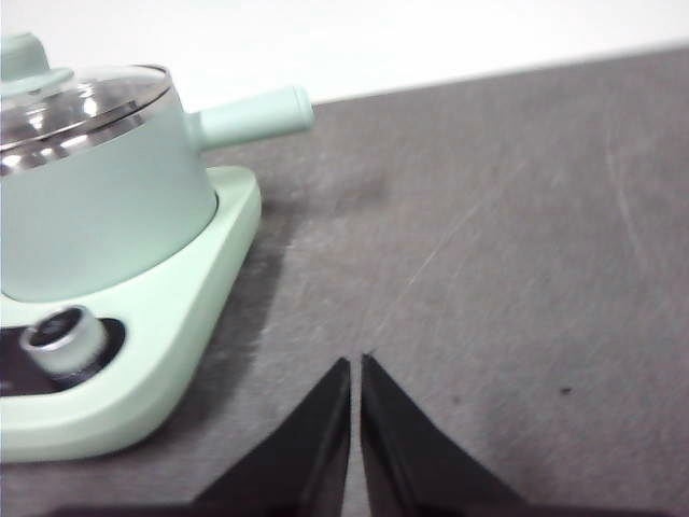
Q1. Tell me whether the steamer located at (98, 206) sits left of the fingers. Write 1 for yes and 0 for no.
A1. 1

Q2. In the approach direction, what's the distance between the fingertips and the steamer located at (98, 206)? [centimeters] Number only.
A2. 15.7

